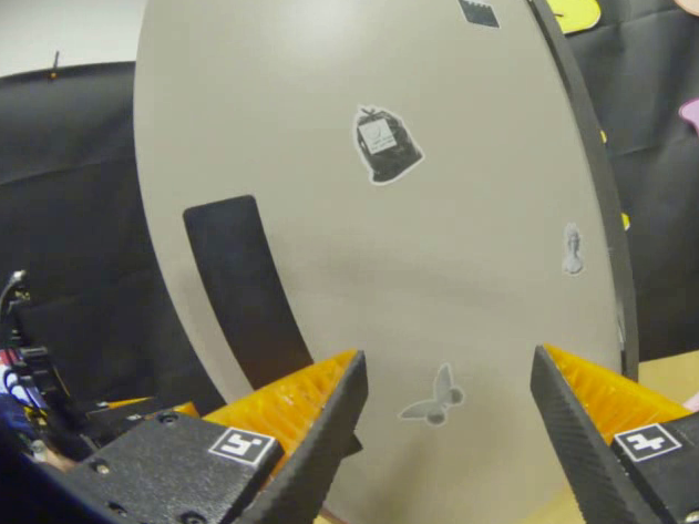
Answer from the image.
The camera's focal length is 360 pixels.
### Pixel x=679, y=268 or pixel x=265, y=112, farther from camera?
pixel x=679, y=268

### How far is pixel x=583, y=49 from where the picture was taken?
around 615 millimetres

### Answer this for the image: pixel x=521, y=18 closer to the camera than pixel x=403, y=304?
no

